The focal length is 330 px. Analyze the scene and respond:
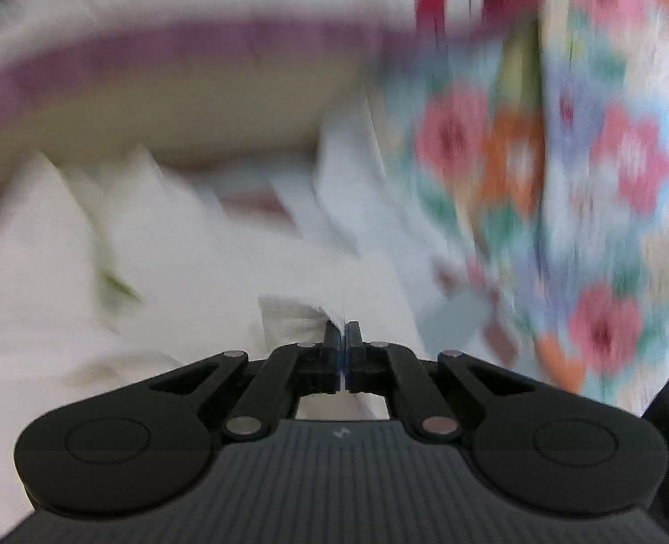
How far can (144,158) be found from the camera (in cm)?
25.6

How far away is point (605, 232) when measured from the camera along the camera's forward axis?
1.138 ft

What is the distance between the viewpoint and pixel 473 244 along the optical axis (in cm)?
47.4

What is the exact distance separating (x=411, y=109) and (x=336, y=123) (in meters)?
0.100

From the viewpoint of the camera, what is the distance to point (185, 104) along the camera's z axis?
0.234 m

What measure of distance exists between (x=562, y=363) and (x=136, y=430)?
0.509 metres

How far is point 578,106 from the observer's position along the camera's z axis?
313 millimetres

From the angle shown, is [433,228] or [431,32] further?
[433,228]

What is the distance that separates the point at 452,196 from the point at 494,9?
0.901 ft

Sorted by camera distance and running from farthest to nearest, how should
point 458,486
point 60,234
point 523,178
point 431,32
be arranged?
point 523,178
point 431,32
point 60,234
point 458,486

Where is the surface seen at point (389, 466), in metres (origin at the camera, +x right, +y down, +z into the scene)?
(0.010, 0.034, 0.051)

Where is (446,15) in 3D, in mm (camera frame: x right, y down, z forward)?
(115, -261, 254)

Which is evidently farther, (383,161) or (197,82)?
(383,161)

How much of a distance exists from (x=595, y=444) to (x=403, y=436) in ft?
0.137

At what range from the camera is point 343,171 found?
41.6 cm

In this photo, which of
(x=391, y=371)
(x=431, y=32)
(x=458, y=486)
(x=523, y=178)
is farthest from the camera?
(x=523, y=178)

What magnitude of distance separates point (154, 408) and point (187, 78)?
240 mm

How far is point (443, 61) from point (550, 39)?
0.171 meters

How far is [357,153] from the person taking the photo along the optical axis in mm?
424

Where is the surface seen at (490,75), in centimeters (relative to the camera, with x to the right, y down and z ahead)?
(20.5, -25.4, 34.7)

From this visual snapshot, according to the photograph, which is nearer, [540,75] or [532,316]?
[540,75]

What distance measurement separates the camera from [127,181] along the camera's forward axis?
231 millimetres

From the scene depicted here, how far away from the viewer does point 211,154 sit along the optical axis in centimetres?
31.4
